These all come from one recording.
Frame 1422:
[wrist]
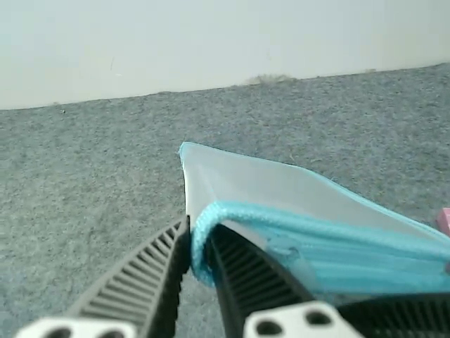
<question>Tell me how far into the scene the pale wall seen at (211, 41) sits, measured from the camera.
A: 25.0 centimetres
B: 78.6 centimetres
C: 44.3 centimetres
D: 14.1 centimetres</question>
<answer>C</answer>
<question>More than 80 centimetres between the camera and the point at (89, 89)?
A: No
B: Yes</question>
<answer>A</answer>
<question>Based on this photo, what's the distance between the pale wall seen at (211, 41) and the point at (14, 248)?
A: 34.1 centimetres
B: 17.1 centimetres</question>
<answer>A</answer>
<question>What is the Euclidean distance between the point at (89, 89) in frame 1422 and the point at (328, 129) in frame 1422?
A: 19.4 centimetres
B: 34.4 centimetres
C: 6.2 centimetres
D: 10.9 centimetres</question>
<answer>B</answer>
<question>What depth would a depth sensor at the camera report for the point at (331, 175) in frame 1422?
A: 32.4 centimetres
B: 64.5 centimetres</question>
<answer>A</answer>
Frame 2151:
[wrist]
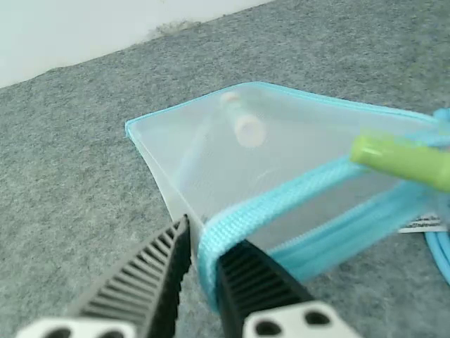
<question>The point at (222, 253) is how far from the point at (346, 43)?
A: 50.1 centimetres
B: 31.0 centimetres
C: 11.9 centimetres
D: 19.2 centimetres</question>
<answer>B</answer>
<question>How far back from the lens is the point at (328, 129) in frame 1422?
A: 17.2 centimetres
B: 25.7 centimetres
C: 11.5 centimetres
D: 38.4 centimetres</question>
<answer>D</answer>
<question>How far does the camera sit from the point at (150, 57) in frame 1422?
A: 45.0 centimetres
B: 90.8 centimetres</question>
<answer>A</answer>
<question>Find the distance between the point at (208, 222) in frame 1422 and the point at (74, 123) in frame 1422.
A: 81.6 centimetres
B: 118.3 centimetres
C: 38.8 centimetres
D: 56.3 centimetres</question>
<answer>C</answer>
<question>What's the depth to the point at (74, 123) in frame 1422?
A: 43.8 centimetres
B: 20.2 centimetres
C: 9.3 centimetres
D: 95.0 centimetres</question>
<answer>A</answer>
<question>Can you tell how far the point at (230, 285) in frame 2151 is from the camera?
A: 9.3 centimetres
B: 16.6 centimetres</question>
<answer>A</answer>
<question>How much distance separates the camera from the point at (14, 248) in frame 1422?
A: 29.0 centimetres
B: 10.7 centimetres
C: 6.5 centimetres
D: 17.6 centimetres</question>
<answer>A</answer>
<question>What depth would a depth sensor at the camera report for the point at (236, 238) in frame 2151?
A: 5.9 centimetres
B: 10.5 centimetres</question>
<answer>B</answer>
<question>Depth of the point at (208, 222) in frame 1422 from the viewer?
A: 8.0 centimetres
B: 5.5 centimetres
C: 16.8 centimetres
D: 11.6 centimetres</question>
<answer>D</answer>
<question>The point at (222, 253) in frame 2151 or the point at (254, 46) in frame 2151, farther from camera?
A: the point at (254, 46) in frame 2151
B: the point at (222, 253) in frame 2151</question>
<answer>A</answer>
